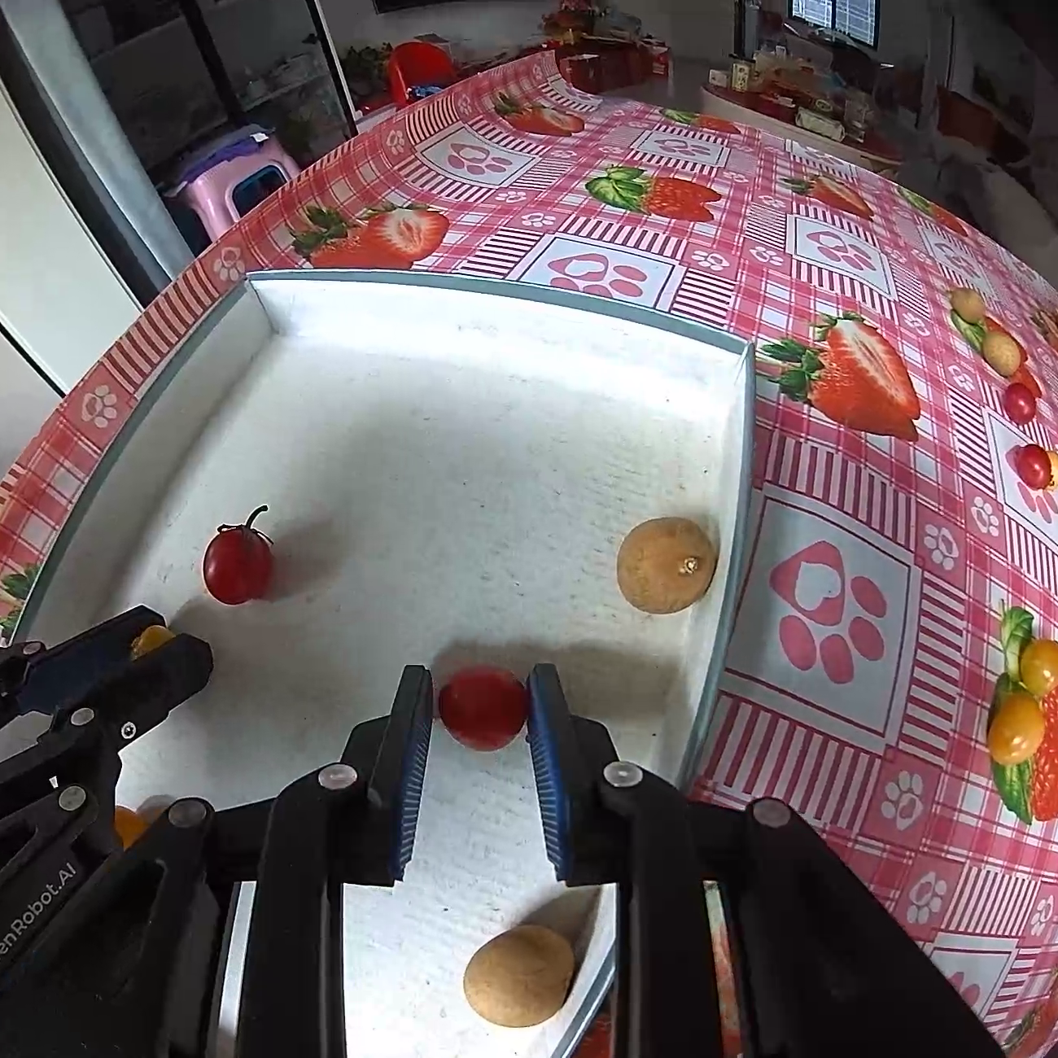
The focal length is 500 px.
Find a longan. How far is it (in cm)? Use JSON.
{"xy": [666, 565], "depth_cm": 11.5}
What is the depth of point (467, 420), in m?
0.169
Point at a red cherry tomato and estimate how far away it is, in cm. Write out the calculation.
Pixel: (483, 706)
Endpoints: (453, 674), (515, 737)
Apparent size = √((515 - 453)² + (737 - 674)²) = 88 px
Physical size ≈ 2.1 cm
Depth = focal length · physical size / apparent size = 500 · 2.1 / 88 = 11.9 cm
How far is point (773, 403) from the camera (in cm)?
16.2
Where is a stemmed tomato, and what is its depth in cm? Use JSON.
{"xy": [237, 562], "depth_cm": 13.6}
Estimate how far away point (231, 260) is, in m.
0.195
